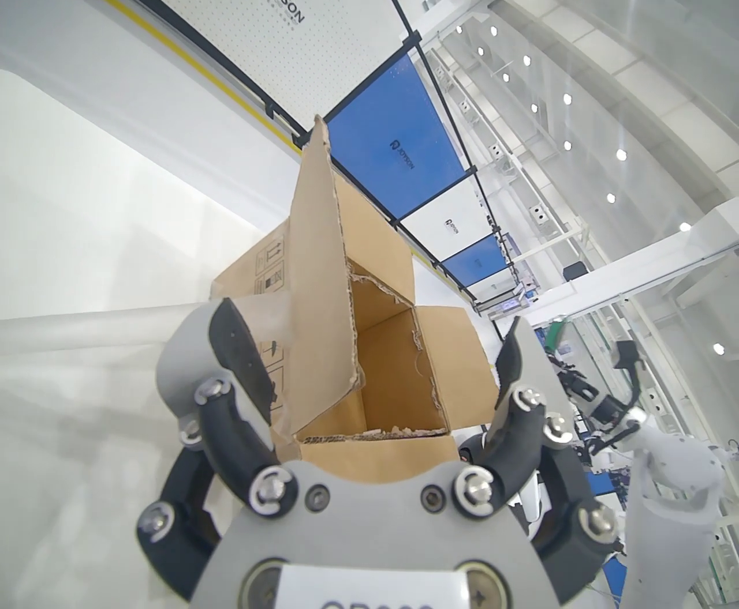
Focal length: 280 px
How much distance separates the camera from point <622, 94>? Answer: about 5399 millimeters
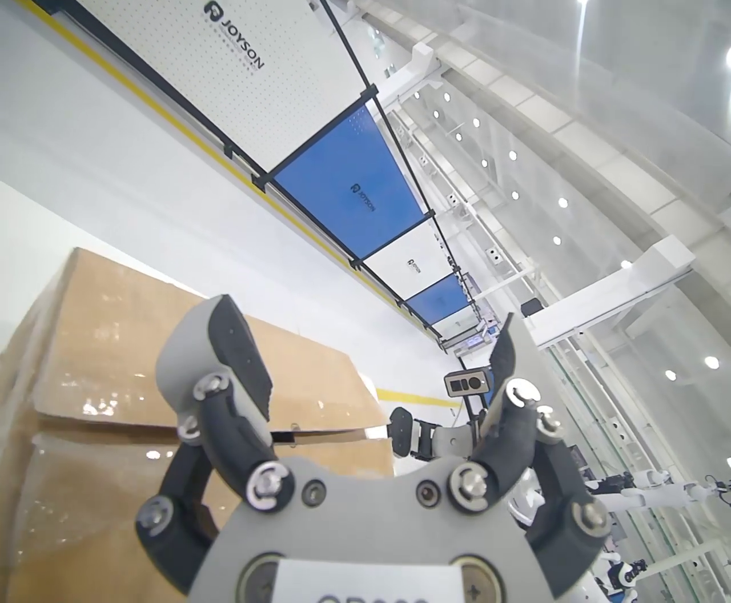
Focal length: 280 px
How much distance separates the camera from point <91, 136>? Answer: about 1055 millimeters
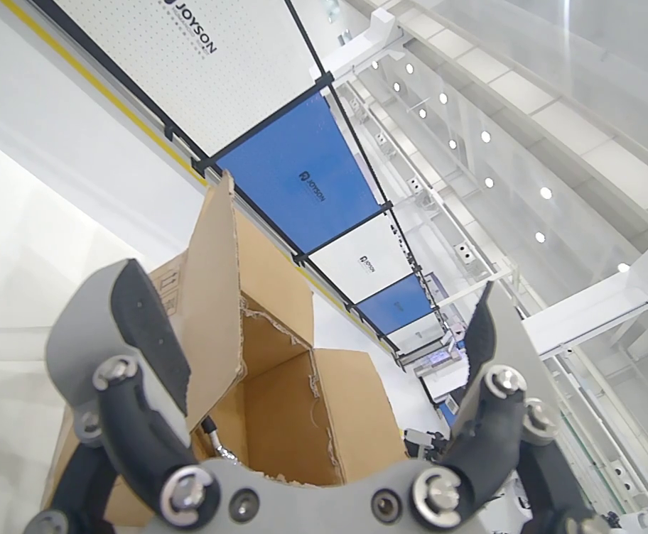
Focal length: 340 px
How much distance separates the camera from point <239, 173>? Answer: about 2623 millimeters
